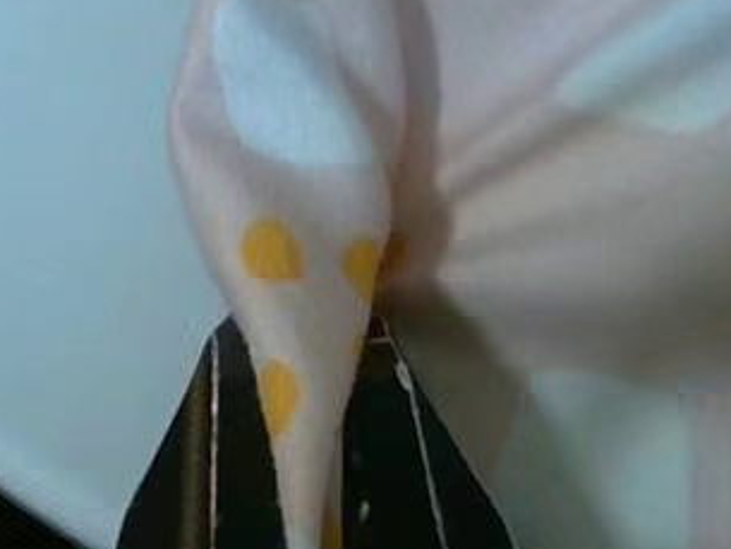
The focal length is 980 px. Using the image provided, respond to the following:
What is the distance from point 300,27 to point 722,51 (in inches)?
1.60

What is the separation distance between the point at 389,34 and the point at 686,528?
0.057m

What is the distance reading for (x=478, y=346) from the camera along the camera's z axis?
0.351 feet

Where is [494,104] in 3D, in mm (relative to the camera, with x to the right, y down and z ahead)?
(13, -18, 105)

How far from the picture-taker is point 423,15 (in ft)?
0.342

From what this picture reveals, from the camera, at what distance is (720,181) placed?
0.321 feet

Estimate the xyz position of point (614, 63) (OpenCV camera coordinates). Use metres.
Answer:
(0.024, -0.021, 0.100)

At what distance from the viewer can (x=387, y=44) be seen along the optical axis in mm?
102

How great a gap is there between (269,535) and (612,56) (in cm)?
5.9

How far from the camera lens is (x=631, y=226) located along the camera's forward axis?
101mm

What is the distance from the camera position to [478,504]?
76 millimetres

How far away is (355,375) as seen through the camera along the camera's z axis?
8.1cm

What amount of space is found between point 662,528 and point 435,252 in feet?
0.113

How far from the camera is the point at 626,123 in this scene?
10.0 cm

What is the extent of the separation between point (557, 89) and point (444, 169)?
14 mm

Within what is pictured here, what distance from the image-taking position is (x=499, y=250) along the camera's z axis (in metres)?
0.105

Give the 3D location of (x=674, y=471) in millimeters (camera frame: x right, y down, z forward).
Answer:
(30, 19, 103)

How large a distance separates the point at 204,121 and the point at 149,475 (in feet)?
0.119
